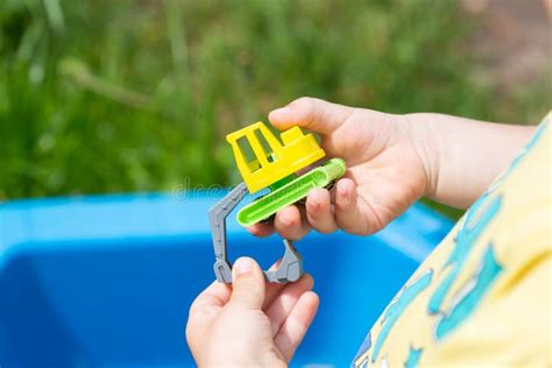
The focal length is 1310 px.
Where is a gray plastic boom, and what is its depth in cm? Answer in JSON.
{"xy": [219, 243], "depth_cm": 63.8}
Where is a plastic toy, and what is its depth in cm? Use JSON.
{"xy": [278, 183], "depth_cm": 63.2}
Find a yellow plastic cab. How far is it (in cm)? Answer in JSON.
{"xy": [271, 154], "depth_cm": 63.6}
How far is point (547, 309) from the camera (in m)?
0.501
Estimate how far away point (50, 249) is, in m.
0.815
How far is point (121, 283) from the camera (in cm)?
82.8
